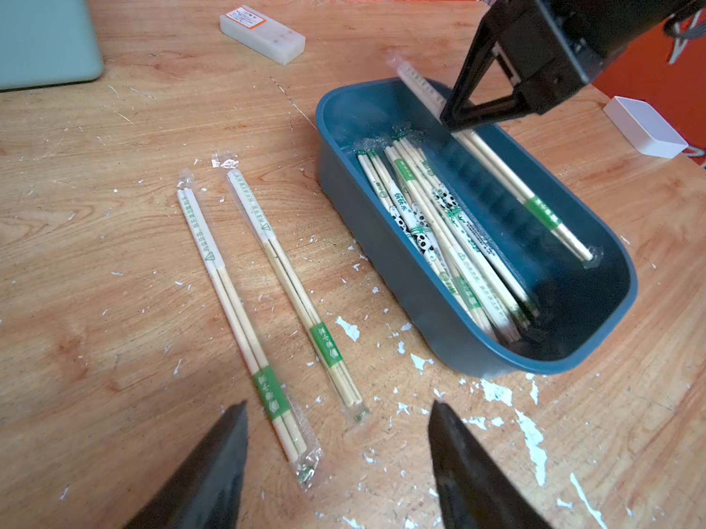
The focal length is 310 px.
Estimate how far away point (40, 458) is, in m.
0.153
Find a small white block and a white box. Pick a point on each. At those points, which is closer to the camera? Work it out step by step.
Small white block: pixel (259, 32), depth ≈ 38.1 cm
White box: pixel (648, 131), depth ≈ 47.5 cm
Compare the depths: 38.1 < 47.5
Answer: small white block
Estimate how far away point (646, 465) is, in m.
0.214
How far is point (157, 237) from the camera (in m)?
0.229
